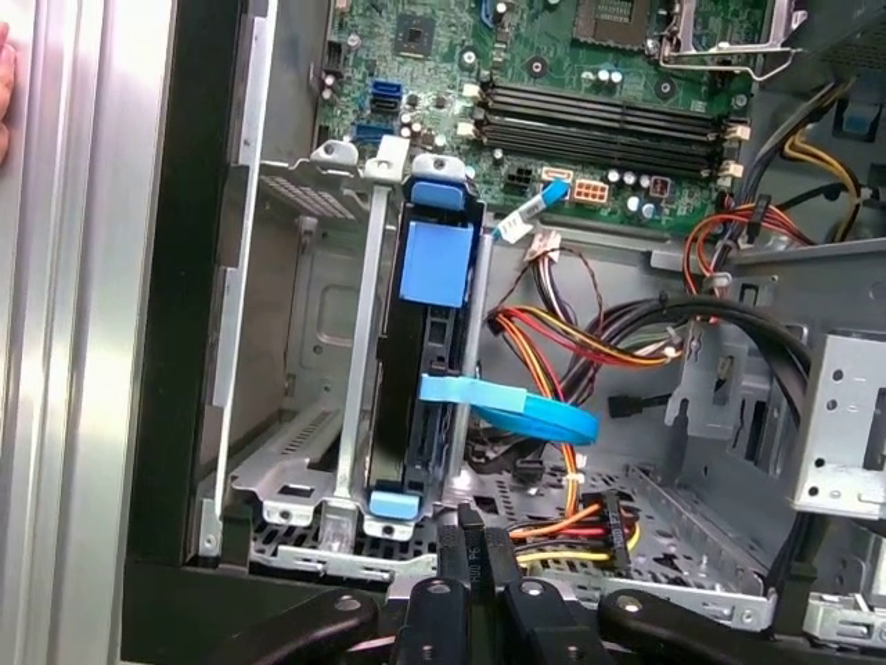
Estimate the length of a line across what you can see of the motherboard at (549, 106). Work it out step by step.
Physical span ≈ 23.6 cm
Edge pixels: (322, 88), (745, 123)
Apparent span = sqrt((745 - 322)^2 + (123 - 88)^2) = 424 px
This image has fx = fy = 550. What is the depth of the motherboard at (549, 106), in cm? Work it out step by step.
Depth = focal length * physical span / apparent span = 550 * 23.6 / 424 = 30.6 cm
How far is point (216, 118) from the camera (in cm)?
16.0
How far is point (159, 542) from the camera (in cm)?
17.2
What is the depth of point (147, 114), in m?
0.33
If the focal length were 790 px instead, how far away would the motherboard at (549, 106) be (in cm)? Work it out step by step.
Depth = focal length * physical span / apparent span = 790 * 23.6 / 424 = 44.0 cm
